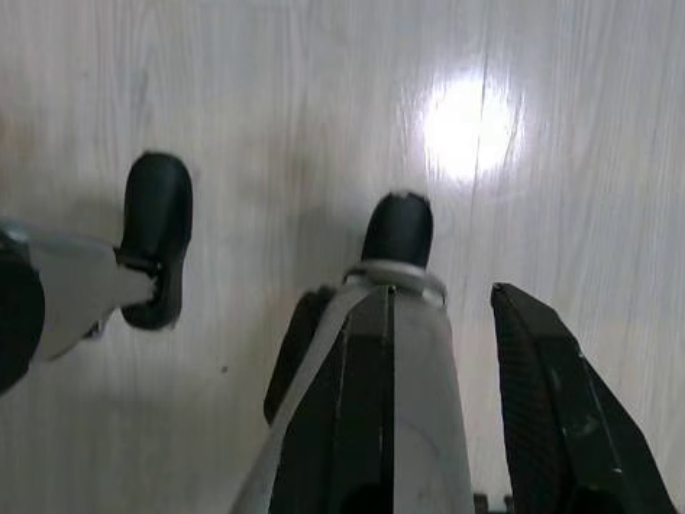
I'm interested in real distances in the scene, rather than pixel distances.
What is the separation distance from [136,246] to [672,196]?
576 mm

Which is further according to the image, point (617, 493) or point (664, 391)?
point (664, 391)

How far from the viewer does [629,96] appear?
1.945 feet

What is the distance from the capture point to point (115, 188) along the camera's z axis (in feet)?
2.169

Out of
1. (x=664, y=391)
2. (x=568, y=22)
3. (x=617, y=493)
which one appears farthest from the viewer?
(x=664, y=391)

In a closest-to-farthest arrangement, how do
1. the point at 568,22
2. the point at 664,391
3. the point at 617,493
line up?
the point at 617,493 → the point at 568,22 → the point at 664,391

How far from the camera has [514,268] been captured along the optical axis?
0.642 metres

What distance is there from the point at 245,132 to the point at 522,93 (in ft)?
0.981

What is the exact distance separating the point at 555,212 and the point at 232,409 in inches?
16.92

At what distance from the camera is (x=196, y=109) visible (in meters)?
0.634

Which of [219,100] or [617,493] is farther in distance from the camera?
[219,100]

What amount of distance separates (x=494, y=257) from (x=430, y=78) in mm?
206

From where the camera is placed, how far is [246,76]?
0.617 m

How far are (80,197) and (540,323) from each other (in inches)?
26.15

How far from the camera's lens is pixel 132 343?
69.2 centimetres

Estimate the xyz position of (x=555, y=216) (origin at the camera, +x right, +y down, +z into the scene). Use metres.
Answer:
(0.234, -0.045, 0.625)

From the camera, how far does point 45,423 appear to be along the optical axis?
0.719 metres

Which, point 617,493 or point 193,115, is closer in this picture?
point 617,493

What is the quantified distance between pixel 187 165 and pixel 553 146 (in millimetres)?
397

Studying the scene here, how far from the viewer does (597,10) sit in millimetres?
573

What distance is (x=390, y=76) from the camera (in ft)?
1.974

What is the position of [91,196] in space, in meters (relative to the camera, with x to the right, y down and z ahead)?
(-0.275, -0.068, 0.665)

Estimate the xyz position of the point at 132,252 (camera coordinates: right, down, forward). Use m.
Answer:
(-0.208, -0.005, 0.602)
